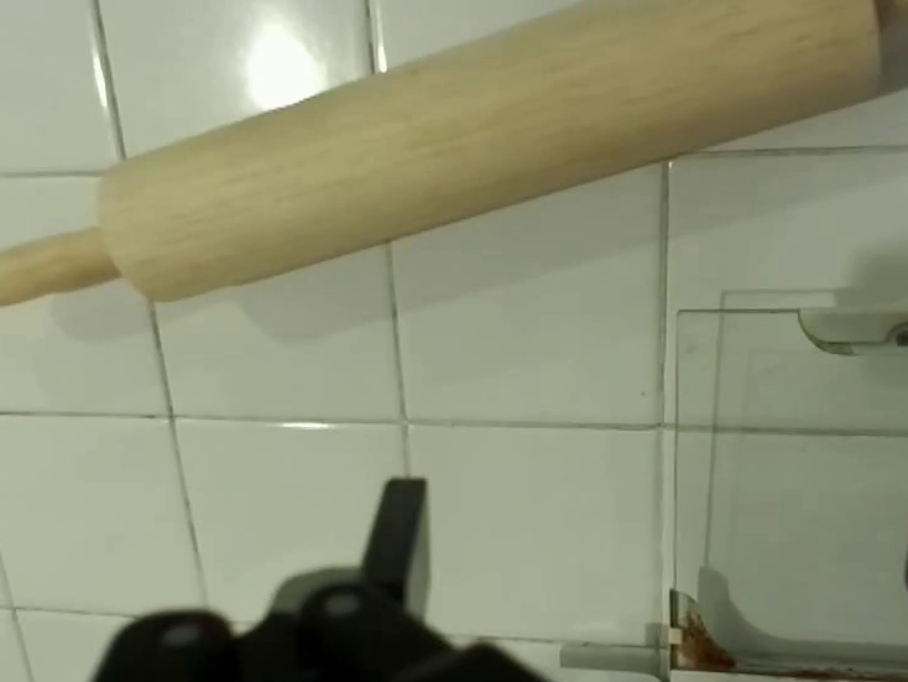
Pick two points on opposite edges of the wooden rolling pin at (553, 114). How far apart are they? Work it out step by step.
Actual size ~ 5.5 cm
Edge pixels: (526, 21), (574, 186)
Size in the image = sqrt((574 - 526)**2 + (186 - 21)**2) = 172 px
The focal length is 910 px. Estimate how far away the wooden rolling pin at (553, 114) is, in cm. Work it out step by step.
Depth = focal length * actual size / size in the image = 910 * 5.5 / 172 = 29.1 cm
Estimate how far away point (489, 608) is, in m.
0.42
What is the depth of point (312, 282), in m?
0.38
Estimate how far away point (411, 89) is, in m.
0.30
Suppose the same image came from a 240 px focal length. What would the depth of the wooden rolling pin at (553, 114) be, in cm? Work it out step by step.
Depth = focal length * actual size / size in the image = 240 * 5.5 / 172 = 7.7 cm
